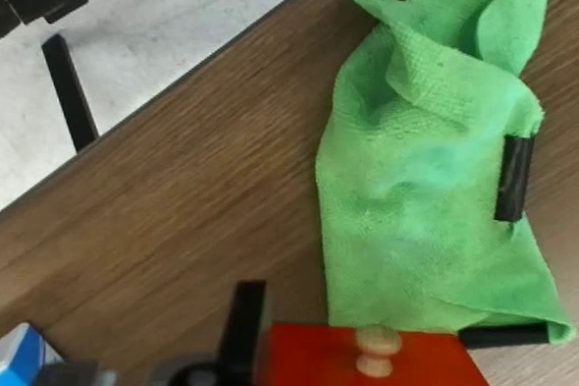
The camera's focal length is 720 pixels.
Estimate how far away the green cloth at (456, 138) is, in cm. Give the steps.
Real span ≈ 10.4 cm
Edge pixels: (319, 146), (537, 134)
Span in the image = sqrt((537 - 319)^2 + (146 - 134)^2) = 218 px
Distance = focal length * real span / span in the image = 720 * 10.4 / 218 = 34.3 cm
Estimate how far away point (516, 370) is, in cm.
42.0
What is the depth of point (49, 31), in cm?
101.3
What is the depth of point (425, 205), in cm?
36.3
